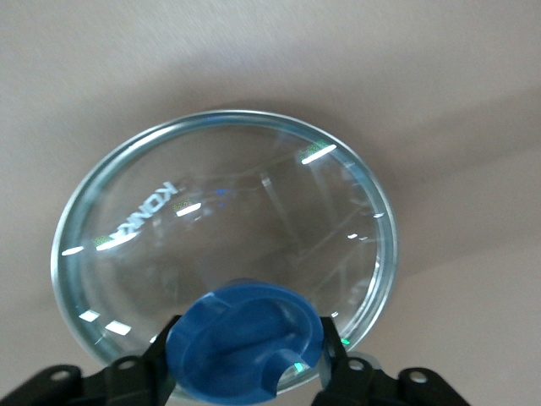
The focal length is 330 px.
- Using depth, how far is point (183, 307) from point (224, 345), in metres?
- Straight line: 0.067 m.
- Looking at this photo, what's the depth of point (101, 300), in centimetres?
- Somewhere near 17.6 cm.
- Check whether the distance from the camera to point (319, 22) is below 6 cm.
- nope
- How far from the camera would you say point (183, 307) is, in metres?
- I'd say 0.185 m.
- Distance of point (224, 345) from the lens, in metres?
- 0.126 m or so.
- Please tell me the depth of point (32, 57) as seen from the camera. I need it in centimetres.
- Its depth is about 13.3 cm.
